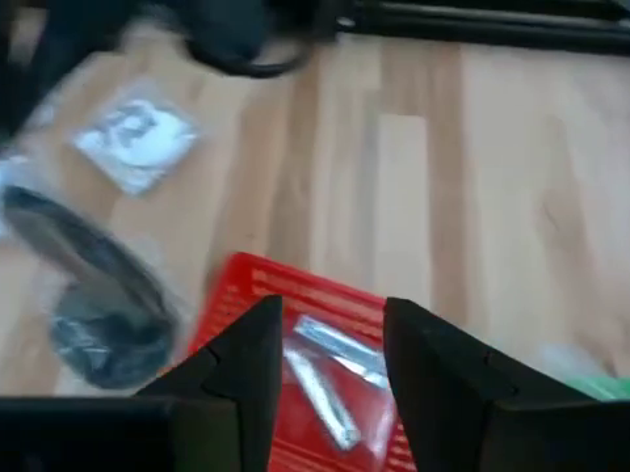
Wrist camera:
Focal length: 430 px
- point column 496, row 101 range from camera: 42.2 centimeters
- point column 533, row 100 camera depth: 42.5 centimeters
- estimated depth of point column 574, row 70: 44.6 centimeters
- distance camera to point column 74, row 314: 30.5 centimeters
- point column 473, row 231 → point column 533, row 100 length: 16.7 centimeters
